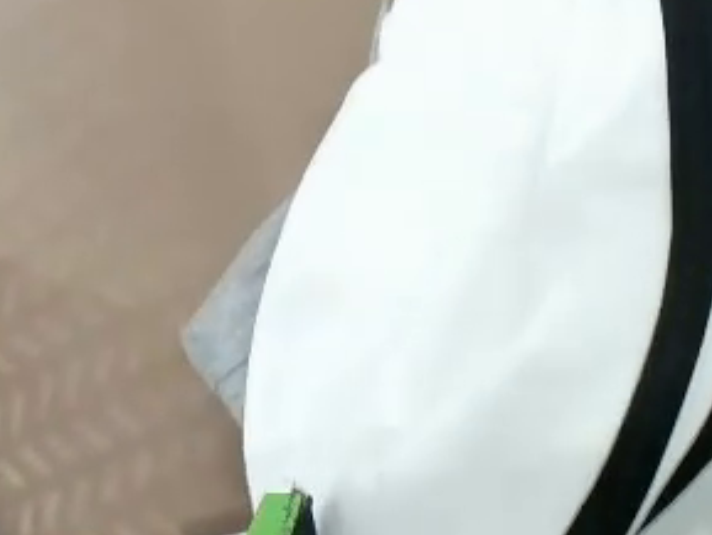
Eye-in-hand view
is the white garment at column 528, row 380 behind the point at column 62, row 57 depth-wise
No.
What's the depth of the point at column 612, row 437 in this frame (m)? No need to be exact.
0.13 meters.
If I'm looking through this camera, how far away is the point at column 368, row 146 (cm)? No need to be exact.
17 centimeters.
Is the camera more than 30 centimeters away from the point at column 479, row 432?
No.
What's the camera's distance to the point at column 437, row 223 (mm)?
151 millimeters.
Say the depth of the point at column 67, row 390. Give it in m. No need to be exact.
0.29 meters.
